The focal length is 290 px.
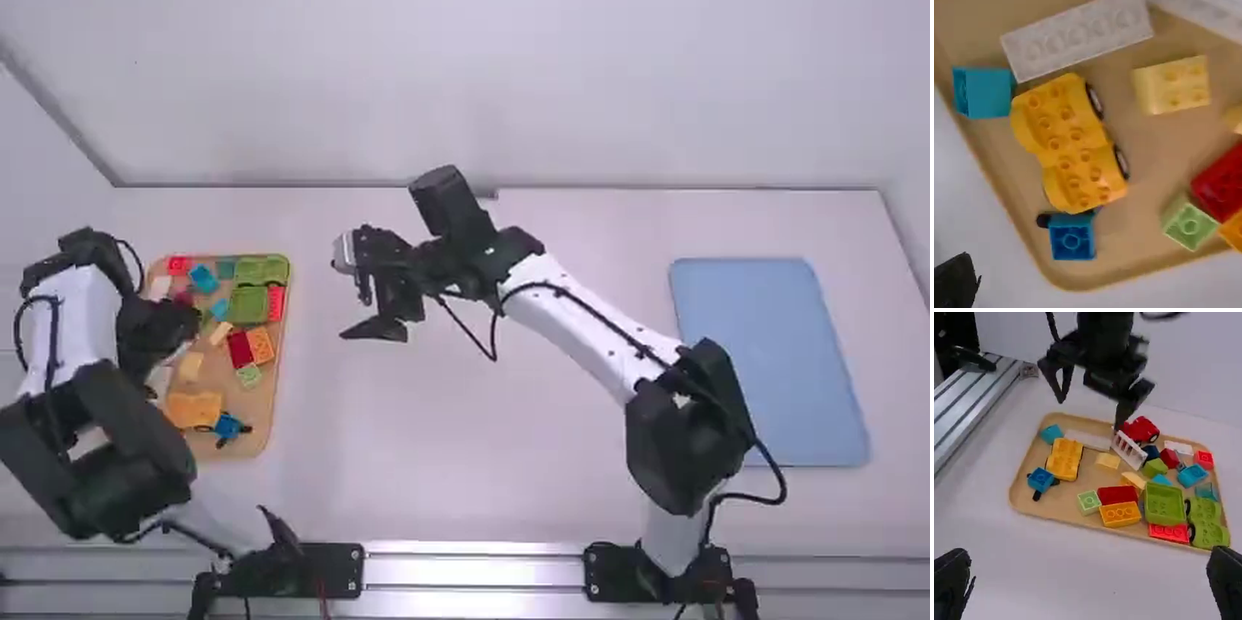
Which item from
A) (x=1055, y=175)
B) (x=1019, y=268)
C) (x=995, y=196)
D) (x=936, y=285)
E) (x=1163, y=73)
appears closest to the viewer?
(x=936, y=285)

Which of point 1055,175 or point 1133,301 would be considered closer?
point 1055,175

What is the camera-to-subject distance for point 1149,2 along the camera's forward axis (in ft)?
0.623

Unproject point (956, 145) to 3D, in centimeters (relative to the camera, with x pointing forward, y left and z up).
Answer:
(24.4, 10.5, 0.6)

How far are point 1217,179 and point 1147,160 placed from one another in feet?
0.173

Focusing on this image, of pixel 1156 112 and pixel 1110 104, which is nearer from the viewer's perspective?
pixel 1156 112

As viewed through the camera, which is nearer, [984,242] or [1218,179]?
[1218,179]

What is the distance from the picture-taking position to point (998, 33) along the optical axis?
0.210m

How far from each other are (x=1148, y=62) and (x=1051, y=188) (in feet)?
0.368

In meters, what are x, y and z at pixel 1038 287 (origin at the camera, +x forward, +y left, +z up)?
(0.277, 0.046, -0.127)

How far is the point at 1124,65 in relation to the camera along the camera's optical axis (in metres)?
0.204

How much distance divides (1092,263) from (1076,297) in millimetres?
45

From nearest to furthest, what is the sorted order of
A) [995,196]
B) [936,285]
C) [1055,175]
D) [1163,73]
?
[936,285] < [1163,73] < [1055,175] < [995,196]

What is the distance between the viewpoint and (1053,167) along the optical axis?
0.212 metres

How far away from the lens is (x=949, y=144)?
0.802ft

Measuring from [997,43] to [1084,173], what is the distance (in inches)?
4.33

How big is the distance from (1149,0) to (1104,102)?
0.073 metres

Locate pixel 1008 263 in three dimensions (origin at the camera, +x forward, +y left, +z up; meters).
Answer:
(0.273, 0.073, -0.101)

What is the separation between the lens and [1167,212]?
0.227m

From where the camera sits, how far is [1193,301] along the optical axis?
260 mm

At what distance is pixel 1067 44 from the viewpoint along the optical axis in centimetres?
19.7

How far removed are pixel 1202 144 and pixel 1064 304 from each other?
0.653 feet

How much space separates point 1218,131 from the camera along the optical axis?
0.684 ft
